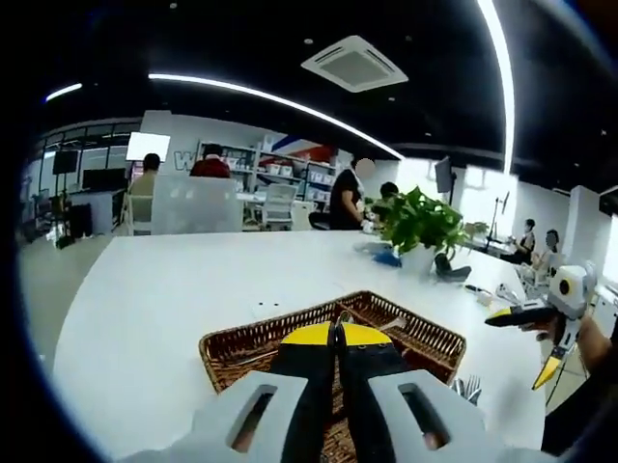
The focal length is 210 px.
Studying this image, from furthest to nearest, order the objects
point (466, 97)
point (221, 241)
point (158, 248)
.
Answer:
point (466, 97), point (221, 241), point (158, 248)

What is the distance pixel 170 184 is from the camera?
28.43 inches

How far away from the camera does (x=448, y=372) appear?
0.20 meters

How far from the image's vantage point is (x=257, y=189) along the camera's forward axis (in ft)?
12.15

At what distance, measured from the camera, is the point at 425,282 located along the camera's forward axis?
0.65 meters

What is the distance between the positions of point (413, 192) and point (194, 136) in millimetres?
4021

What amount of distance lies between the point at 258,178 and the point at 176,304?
12.275 ft

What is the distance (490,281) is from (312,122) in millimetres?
4132

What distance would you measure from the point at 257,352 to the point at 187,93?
4062 mm

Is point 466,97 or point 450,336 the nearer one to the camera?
point 450,336

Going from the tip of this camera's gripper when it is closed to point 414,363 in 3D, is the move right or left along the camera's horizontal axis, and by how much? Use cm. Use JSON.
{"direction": "right", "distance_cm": 13.3}

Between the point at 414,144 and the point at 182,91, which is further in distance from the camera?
the point at 414,144

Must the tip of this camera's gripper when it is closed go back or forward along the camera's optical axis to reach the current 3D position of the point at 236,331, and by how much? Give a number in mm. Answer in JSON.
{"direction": "forward", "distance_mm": 109}

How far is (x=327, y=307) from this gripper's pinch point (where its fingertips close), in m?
0.23

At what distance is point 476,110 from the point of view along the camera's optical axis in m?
1.85

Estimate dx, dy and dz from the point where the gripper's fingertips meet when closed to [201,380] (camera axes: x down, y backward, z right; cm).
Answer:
(13.4, -5.4, -16.0)

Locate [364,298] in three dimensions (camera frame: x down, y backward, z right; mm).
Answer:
(129, -416, 79)

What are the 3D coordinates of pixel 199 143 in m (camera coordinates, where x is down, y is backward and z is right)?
(-1.784, -3.012, -2.412)

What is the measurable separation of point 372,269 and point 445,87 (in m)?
2.50

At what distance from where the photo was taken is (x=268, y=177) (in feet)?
12.37

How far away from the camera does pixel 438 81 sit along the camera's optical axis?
5.247 feet

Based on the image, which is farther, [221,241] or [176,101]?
[176,101]

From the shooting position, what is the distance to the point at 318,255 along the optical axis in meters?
0.76

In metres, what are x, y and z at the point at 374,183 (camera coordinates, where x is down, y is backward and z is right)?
(-1.388, -5.062, 1.211)

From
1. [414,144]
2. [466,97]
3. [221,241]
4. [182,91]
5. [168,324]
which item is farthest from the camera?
[414,144]

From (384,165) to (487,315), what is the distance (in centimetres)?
502.0

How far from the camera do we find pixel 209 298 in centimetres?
36.3
